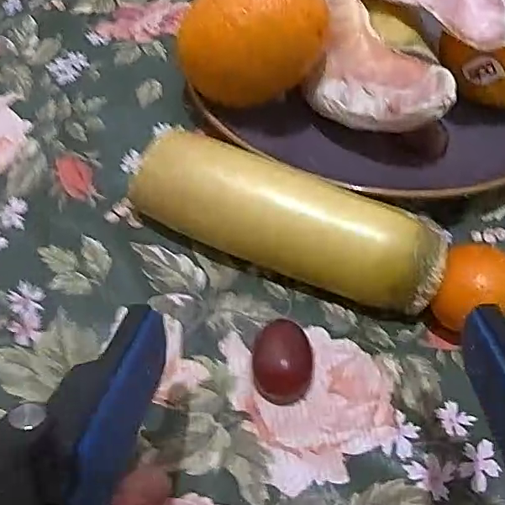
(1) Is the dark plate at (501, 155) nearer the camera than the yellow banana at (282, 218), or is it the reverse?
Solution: the yellow banana
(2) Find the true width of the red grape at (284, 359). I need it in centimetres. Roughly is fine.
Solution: approx. 2 cm
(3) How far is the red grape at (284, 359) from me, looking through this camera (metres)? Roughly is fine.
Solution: approx. 0.15 m
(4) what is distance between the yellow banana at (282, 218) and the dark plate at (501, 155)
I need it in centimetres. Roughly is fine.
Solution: approx. 11 cm
